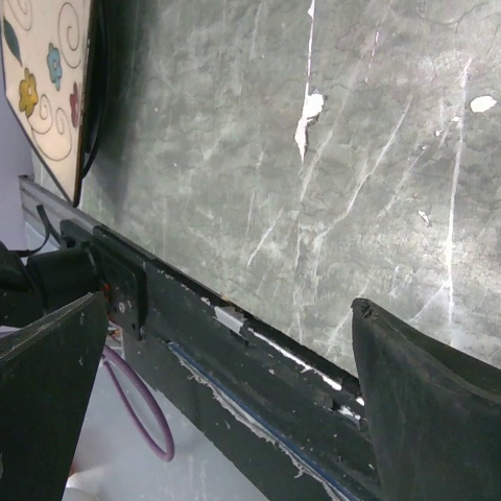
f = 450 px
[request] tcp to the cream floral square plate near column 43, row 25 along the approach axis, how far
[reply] 32.2 centimeters
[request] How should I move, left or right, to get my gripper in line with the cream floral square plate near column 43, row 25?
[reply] left
